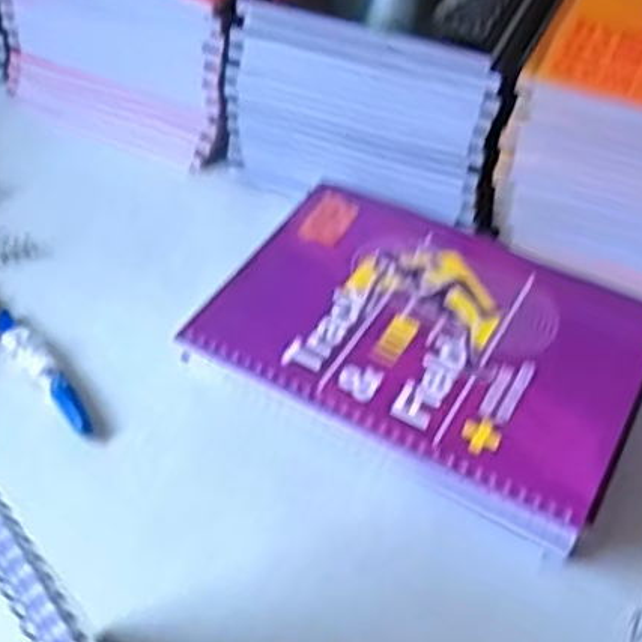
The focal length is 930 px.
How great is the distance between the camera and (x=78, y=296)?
511 mm

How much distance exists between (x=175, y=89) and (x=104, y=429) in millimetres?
233

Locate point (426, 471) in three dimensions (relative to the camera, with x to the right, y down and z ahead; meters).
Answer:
(0.045, 0.064, 0.406)

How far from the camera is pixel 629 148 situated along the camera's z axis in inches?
18.80

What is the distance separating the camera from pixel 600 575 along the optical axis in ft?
1.316

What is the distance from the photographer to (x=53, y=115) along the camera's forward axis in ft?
2.061

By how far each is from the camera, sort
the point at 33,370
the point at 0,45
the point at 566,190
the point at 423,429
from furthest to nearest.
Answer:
the point at 0,45 > the point at 566,190 > the point at 33,370 > the point at 423,429

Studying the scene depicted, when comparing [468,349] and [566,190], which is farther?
[566,190]

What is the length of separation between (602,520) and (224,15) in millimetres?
331

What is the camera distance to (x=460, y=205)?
1.732 ft

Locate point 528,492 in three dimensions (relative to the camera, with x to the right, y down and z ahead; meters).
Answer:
(0.085, 0.070, 0.391)

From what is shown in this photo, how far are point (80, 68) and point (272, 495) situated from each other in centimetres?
32.3

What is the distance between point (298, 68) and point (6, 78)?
229 mm

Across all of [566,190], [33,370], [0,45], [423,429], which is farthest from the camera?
[0,45]

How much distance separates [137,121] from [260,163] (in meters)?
0.092

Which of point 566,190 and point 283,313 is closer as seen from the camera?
point 283,313

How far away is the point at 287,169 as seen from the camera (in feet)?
1.843

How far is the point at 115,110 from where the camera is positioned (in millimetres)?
600

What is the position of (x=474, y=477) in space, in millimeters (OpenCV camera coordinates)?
(64, 66, 398)

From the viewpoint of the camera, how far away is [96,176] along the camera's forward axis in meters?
0.587

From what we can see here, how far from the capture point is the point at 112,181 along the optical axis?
0.588 metres

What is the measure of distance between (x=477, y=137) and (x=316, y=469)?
0.661ft

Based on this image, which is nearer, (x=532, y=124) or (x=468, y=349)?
(x=468, y=349)
